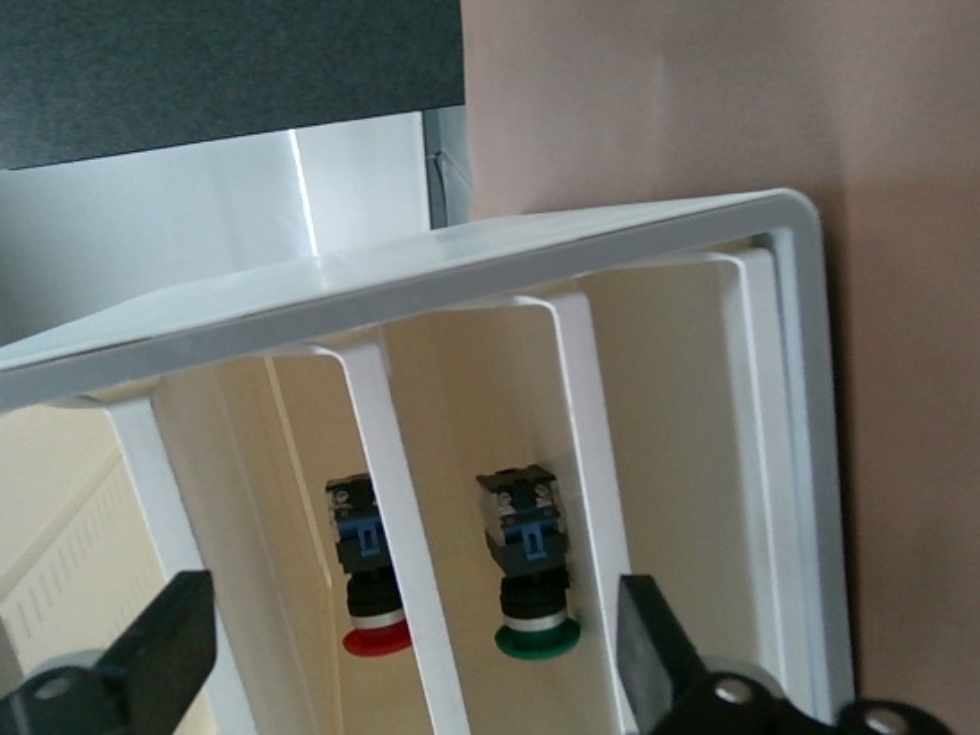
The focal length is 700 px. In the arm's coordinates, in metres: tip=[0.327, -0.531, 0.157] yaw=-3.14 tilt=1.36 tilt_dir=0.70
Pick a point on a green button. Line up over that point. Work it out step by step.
Green button: at (529, 563)
Where the gripper would land: (976, 450)
Offset right in the picture ≈ -0.060 m
Offset up in the picture ≈ -0.113 m
Picture right, in the arm's axes = (cos(yaw), sin(yaw)) = (cos(-3.14), sin(-3.14)) = (-1.000, -0.002)
Picture up, in the arm's axes = (-sin(yaw), cos(yaw)) = (0.002, -1.000)
Move = offset right * picture right + offset up * picture up = -0.060 * (-1.000, -0.002) + (-0.113) * (0.002, -1.000) = (0.060, 0.113) m
New position = tip + move = (0.327, -0.531) + (0.060, 0.113) = (0.387, -0.418) m
Distance to move = sqrt(0.060^2 + 0.113^2) = 0.128 m
Lined up before the move (within 0.02 m)? 0.128 >= 0.02, so no
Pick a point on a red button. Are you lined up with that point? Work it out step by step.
Red button: at (368, 567)
Where the gripper would land: (976, 450)
Offset right in the picture ≈ -0.084 m
Offset up in the picture ≈ -0.123 m
Picture right, in the arm's axes = (cos(yaw), sin(yaw)) = (cos(-3.14), sin(-3.14)) = (-1.000, -0.002)
Picture up, in the arm's axes = (-sin(yaw), cos(yaw)) = (0.002, -1.000)
Move = offset right * picture right + offset up * picture up = -0.084 * (-1.000, -0.002) + (-0.123) * (0.002, -1.000) = (0.084, 0.123) m
New position = tip + move = (0.327, -0.531) + (0.084, 0.123) = (0.411, -0.408) m
Distance to move = sqrt(0.084^2 + 0.123^2) = 0.149 m
Lined up (within 0.02 m)? 0.149 >= 0.02, so no
